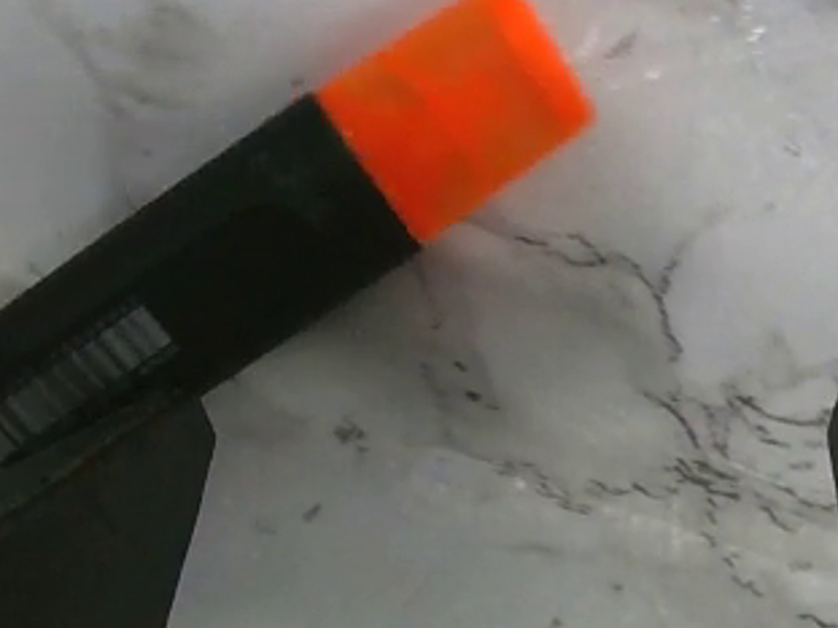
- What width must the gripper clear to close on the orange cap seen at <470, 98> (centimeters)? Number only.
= 3.2
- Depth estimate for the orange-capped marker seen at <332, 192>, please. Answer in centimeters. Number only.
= 14.3
